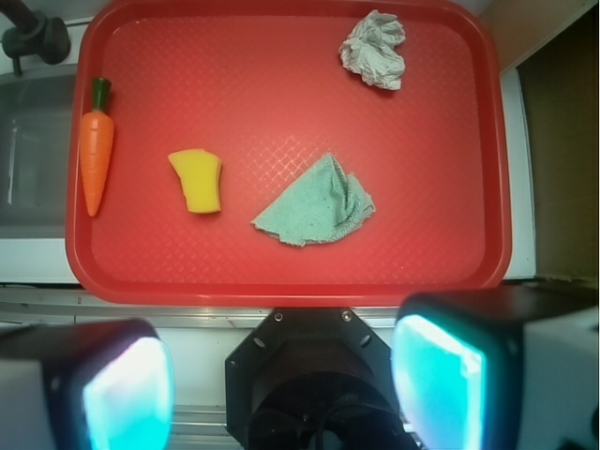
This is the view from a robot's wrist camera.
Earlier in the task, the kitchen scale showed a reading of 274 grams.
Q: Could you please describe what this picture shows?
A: A gripper is positioned over a red tray holding an orange carrot, a small yellow object, a folded green cloth and a crumpled piece of white paper.
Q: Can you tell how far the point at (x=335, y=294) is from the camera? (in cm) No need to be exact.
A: 28
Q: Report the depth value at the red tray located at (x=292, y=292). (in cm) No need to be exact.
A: 28
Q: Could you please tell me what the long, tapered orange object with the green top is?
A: It is a carrot, most likely a toy one.
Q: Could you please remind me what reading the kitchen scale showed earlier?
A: 274 grams
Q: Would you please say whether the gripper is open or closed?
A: It is open.
